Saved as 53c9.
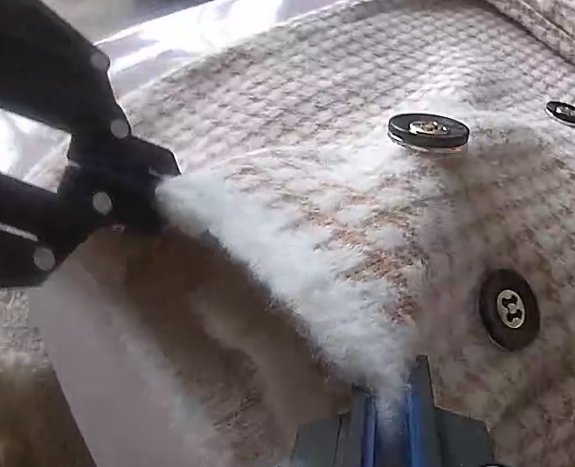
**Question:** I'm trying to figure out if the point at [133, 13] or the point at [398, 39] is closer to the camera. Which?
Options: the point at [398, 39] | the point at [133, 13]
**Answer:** the point at [398, 39]

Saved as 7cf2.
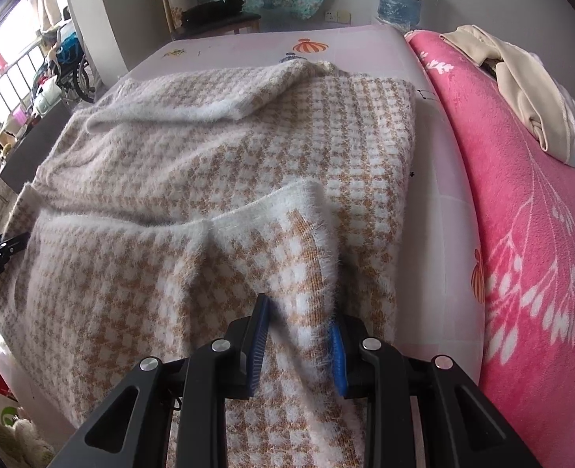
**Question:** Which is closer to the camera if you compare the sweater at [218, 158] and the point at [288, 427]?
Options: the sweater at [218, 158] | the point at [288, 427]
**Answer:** the point at [288, 427]

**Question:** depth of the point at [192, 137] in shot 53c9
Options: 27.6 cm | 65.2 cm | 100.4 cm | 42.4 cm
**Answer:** 27.6 cm

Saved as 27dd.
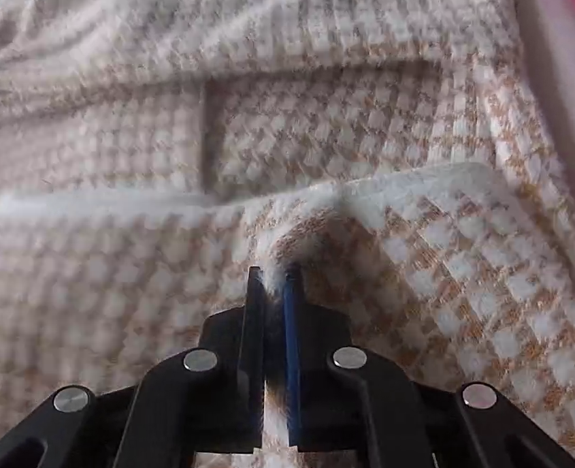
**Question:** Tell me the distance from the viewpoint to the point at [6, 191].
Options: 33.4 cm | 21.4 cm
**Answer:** 21.4 cm

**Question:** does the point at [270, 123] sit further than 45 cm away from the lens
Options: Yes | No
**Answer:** No

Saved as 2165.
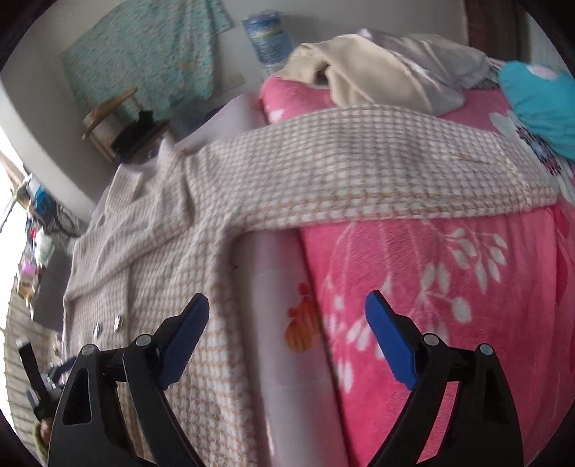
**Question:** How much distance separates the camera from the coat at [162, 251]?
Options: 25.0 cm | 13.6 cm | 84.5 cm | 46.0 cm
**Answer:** 25.0 cm

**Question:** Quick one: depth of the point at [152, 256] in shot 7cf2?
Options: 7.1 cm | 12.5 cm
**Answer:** 12.5 cm

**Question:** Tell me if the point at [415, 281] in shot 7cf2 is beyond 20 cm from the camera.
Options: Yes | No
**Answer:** No

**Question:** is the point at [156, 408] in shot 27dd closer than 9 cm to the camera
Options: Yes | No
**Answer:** Yes

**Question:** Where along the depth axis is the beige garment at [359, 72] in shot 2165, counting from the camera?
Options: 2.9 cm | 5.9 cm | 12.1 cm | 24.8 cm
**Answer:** 24.8 cm

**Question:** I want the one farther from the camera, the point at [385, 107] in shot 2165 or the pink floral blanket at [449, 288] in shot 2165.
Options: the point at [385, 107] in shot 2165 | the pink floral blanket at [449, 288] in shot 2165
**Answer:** the point at [385, 107] in shot 2165

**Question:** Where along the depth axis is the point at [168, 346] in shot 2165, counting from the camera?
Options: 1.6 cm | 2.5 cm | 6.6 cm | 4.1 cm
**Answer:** 6.6 cm

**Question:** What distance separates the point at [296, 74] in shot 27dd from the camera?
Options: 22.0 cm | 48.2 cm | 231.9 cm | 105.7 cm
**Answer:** 22.0 cm

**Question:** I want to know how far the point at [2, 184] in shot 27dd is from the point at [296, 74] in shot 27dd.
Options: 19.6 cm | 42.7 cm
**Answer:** 19.6 cm

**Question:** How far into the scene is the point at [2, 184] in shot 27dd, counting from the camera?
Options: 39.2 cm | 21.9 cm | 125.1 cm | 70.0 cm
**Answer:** 21.9 cm

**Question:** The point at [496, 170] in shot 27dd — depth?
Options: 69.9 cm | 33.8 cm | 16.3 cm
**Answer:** 16.3 cm

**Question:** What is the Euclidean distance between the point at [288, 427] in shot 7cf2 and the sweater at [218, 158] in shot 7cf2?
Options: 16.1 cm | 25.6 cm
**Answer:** 16.1 cm

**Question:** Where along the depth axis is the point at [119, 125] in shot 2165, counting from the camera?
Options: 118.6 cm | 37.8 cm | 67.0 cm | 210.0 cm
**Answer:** 118.6 cm

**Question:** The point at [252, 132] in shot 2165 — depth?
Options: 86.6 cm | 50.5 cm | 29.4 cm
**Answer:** 29.4 cm

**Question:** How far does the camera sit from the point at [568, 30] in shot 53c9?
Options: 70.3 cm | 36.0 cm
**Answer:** 36.0 cm

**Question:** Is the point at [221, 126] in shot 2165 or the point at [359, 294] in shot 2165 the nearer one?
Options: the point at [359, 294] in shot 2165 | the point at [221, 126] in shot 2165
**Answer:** the point at [359, 294] in shot 2165

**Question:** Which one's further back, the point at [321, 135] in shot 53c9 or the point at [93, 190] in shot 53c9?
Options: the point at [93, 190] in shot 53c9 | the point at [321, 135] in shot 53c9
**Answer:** the point at [321, 135] in shot 53c9

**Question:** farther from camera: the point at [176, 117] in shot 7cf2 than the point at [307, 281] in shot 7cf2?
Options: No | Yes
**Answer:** Yes

